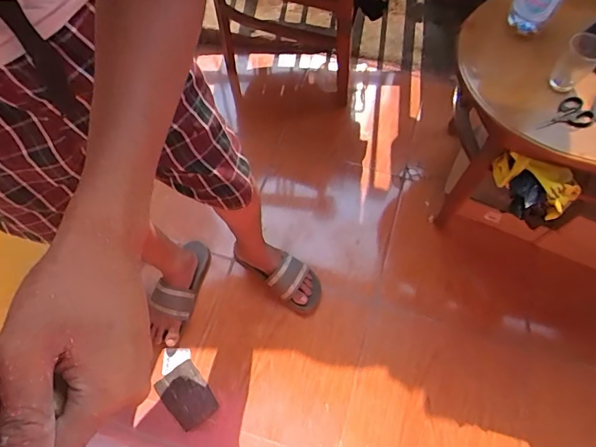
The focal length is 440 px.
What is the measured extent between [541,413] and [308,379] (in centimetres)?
59.5

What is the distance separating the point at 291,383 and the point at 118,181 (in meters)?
0.976

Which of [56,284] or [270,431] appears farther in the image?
[270,431]

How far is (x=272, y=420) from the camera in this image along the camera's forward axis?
3.562ft

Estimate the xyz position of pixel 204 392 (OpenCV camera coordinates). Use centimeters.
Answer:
(-23.5, 42.6, 111.7)

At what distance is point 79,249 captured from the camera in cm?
22.8

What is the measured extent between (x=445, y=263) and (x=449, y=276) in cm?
4.1

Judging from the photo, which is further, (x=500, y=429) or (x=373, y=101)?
(x=373, y=101)

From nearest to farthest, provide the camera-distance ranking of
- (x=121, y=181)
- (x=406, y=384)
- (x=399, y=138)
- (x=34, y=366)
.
(x=34, y=366), (x=121, y=181), (x=406, y=384), (x=399, y=138)

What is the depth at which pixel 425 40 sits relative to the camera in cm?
169.9

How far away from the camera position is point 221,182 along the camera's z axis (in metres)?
0.705

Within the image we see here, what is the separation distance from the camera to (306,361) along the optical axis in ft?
3.762

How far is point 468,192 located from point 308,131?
56.0cm

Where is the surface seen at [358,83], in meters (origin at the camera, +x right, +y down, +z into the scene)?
(0.211, -0.487, 1.552)

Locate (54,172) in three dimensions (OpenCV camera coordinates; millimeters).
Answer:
(-327, -68, 594)

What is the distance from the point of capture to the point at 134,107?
27.2 centimetres

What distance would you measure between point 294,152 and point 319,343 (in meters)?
0.665

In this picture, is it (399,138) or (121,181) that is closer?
(121,181)

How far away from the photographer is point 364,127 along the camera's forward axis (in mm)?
1492

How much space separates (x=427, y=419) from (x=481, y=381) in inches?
8.25

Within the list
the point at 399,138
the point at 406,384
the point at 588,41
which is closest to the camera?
the point at 588,41

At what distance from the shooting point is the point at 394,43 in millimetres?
1616

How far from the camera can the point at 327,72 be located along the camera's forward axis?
1.493m
